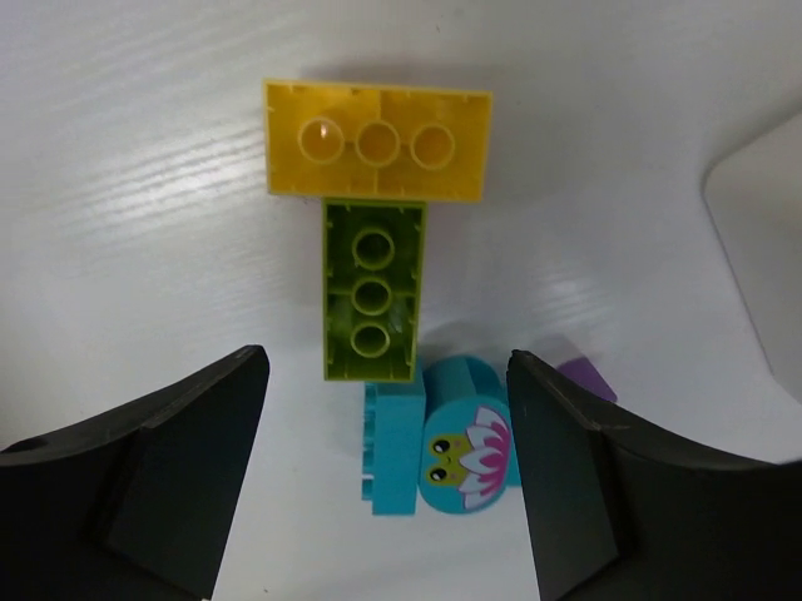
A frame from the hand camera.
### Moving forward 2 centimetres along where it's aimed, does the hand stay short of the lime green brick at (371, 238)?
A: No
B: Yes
B

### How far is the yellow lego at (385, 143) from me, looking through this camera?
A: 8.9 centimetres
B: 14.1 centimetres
B

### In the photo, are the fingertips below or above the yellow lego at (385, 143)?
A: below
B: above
A

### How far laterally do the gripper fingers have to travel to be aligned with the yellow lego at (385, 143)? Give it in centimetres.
right by 0.1 centimetres

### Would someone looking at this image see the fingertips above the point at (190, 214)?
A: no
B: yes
A

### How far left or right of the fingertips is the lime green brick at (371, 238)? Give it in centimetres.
left by 0.4 centimetres

